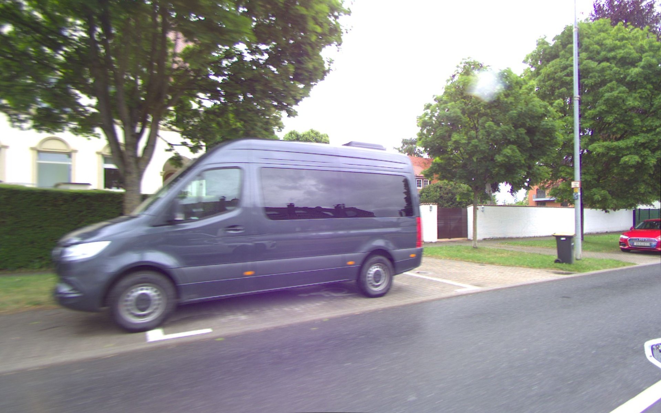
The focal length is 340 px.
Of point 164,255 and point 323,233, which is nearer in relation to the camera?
point 164,255

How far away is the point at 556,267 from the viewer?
9159mm

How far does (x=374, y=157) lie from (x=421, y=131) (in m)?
7.74

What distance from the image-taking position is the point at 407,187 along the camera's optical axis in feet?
21.5

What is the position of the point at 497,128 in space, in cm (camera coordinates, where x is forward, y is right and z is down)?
(1153, 559, -263)

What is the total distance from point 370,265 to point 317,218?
1371 millimetres

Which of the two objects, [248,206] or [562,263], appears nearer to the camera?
[248,206]

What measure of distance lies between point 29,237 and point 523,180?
16.8m

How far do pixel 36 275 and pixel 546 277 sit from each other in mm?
11356

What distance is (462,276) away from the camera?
7.78 metres

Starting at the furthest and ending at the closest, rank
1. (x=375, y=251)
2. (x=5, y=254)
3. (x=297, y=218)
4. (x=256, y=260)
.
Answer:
(x=5, y=254) > (x=375, y=251) > (x=297, y=218) > (x=256, y=260)

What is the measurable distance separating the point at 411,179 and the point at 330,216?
6.39ft

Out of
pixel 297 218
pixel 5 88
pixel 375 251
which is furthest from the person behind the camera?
pixel 5 88

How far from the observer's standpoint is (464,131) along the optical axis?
14.2 metres

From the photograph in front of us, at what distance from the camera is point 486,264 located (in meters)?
9.68

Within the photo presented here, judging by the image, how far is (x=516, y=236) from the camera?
21536 mm

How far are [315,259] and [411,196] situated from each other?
2.46 m

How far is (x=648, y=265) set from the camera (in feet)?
33.1

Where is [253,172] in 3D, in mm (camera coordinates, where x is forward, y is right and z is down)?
(5002, -1180, -519)

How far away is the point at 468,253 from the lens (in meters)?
11.9

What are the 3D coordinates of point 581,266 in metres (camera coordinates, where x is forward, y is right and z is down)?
(9.30, 6.82, 1.53)

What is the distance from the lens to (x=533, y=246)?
1541 centimetres

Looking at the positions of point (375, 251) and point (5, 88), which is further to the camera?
point (5, 88)
